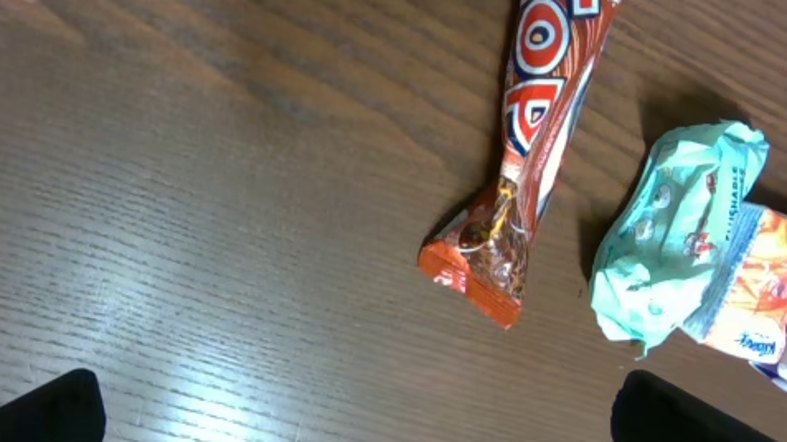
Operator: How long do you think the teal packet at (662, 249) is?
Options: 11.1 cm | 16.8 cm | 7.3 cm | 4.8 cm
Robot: 11.1 cm
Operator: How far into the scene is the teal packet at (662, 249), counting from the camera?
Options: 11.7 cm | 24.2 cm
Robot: 24.2 cm
